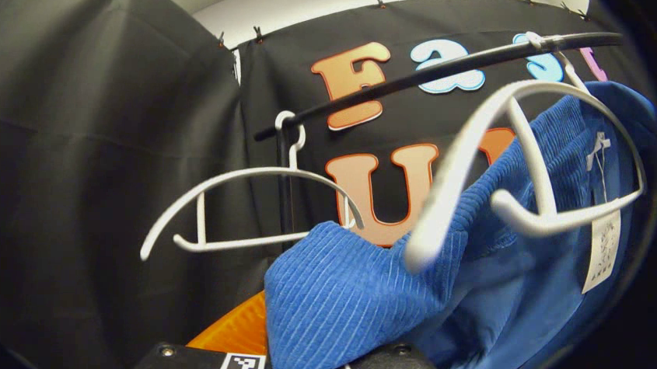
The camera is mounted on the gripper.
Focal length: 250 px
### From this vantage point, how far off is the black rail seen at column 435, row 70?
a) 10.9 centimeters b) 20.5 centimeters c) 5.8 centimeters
b)

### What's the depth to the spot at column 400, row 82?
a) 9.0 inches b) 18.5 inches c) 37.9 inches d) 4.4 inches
a)

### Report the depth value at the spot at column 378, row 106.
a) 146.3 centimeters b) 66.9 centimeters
b)

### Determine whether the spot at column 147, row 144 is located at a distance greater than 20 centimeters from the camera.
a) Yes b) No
a)

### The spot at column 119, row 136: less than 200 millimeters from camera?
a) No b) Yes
a)

